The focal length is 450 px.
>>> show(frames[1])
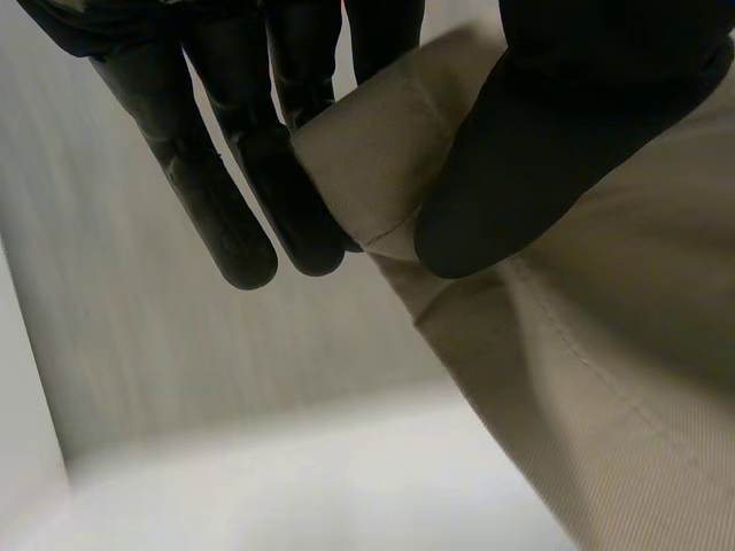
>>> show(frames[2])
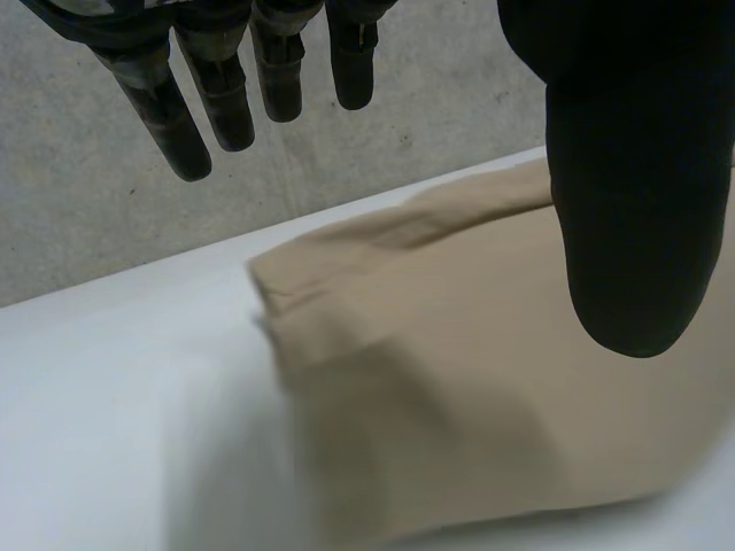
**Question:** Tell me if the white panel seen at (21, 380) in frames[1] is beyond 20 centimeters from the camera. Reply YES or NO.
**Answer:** YES.

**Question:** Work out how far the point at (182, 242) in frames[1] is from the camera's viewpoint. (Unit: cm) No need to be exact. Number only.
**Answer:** 57

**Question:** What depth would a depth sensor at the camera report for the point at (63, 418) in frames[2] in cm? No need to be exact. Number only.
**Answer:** 28

